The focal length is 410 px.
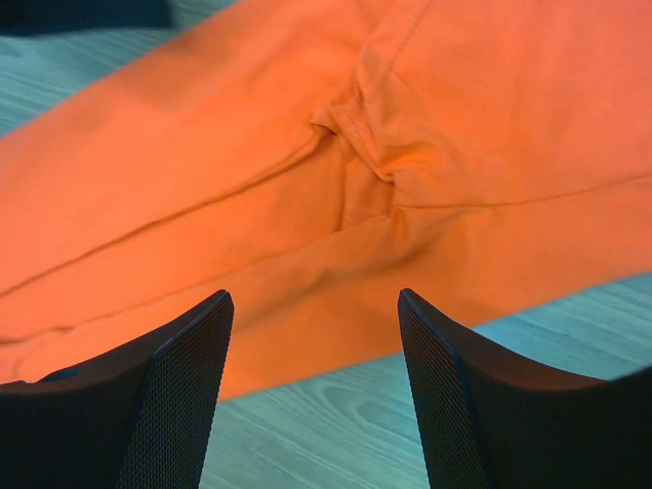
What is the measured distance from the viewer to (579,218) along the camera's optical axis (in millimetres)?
198

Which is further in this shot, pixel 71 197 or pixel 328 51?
pixel 71 197

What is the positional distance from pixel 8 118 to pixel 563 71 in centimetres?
35.4

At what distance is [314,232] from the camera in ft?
0.791

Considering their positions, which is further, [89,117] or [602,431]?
[89,117]

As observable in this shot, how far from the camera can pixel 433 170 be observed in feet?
0.679

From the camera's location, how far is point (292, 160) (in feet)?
0.771

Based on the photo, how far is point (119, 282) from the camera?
0.907ft

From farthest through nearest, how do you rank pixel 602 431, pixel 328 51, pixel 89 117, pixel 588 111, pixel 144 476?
pixel 89 117 > pixel 328 51 > pixel 588 111 > pixel 144 476 > pixel 602 431

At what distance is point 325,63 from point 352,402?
0.200 metres

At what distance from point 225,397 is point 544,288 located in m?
0.204

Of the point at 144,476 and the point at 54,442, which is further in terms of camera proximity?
the point at 144,476

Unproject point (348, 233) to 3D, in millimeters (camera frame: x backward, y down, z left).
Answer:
(-221, -6, -12)

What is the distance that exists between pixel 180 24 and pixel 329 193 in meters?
0.141

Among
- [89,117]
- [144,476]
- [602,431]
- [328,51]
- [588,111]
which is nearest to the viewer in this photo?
[602,431]

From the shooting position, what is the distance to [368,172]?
0.225 meters

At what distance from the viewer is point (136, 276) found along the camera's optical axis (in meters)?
0.272

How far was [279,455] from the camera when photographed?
10.38 inches

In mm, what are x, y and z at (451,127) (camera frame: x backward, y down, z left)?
(-208, -60, -65)

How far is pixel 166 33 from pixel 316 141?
0.400 feet

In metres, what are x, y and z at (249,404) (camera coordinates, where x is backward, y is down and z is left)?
(-0.266, 0.105, 0.050)

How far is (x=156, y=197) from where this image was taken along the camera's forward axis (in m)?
0.257

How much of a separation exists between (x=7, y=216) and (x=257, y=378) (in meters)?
0.223
